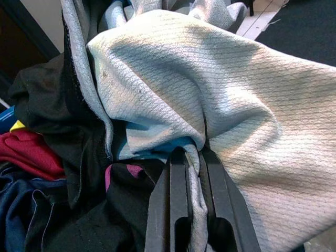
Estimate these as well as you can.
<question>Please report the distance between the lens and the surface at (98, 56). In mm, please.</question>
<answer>91 mm, roughly.</answer>
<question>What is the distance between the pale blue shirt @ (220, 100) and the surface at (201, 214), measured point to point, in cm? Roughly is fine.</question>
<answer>It's about 5 cm.</answer>
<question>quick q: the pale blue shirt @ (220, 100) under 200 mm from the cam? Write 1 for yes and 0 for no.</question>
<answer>1</answer>
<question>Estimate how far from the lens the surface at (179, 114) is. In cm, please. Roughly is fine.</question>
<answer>Roughly 9 cm from the viewpoint.</answer>
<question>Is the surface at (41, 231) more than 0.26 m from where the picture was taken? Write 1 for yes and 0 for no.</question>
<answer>0</answer>
